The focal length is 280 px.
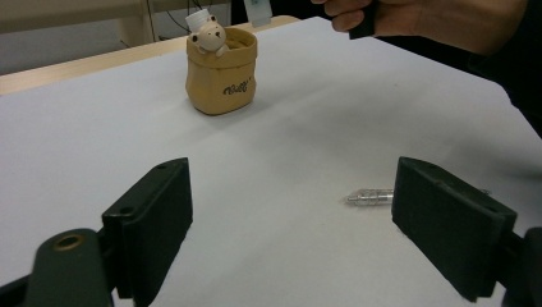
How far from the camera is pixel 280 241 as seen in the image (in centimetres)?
21.7

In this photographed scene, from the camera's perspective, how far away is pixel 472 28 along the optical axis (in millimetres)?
237

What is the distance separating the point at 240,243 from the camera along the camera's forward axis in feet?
0.69

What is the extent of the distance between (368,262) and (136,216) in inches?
7.61

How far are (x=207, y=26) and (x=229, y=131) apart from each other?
0.11m

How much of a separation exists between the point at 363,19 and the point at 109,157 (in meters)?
0.27

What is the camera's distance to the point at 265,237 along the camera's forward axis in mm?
218

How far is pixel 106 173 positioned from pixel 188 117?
10.8 centimetres

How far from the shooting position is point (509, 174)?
0.996 ft

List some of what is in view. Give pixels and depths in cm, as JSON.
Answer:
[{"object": "tan bag-shaped holder", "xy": [220, 76], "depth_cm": 29.6}]

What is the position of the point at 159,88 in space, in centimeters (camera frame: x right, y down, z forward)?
(-14.5, -8.4, 35.9)

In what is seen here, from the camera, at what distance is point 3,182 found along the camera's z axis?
9.08 inches

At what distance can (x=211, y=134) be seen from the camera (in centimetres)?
30.3

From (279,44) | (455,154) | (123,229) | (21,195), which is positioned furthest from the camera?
(279,44)

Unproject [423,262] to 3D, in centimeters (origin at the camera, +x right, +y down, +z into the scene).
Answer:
(12.0, 8.5, 21.6)

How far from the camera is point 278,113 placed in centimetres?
34.5

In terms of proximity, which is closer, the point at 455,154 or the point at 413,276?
the point at 413,276

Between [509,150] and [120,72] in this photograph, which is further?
[120,72]
